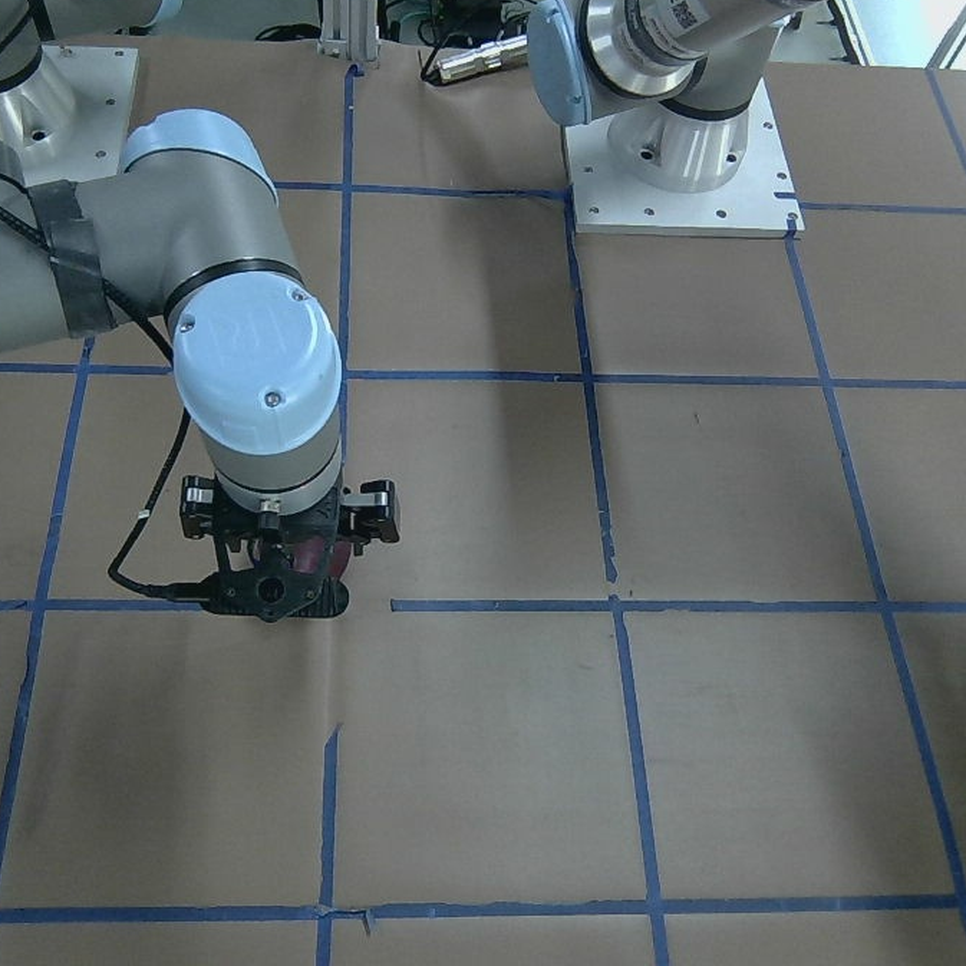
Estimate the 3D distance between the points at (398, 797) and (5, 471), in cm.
45.4
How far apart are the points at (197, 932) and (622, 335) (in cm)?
65.7
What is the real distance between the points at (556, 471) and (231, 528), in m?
0.423
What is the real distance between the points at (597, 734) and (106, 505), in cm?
46.9
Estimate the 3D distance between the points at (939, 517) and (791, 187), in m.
0.411
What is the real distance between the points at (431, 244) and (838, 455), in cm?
45.8
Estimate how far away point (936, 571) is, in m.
0.900
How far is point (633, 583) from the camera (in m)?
0.873
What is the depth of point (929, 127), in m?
1.190
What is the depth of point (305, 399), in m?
0.462
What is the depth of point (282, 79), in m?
1.168
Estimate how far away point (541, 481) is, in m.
0.920
